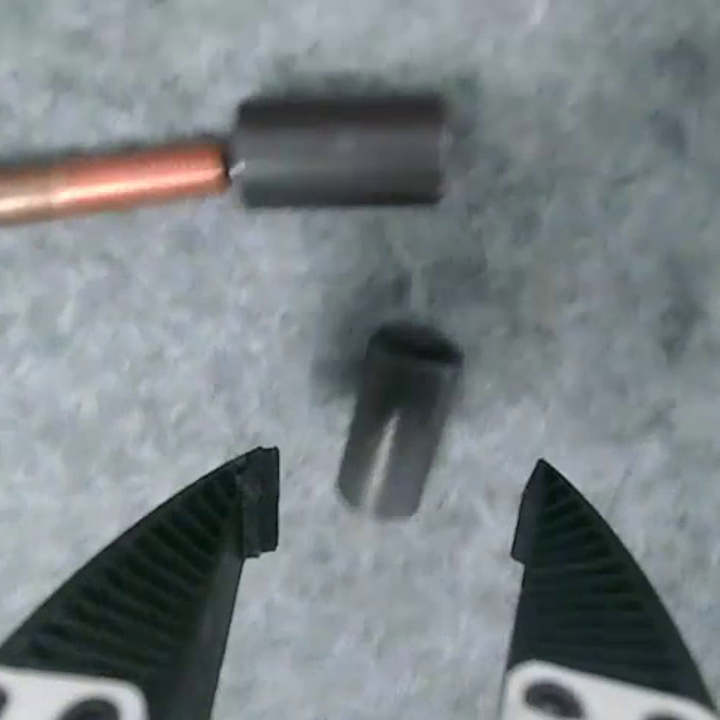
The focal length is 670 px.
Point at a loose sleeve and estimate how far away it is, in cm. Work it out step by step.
Location: (399, 419)
Edge pixels: (377, 516), (422, 325)
Size in the image = √((422 − 377)² + (516 − 325)²) = 196 px
Real size ≈ 3.9 cm
Depth = focal length × real size ÷ size in the image = 670 × 3.9 ÷ 196 = 13.3 cm
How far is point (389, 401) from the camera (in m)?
0.126
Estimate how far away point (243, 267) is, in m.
0.131
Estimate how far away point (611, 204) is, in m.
0.126
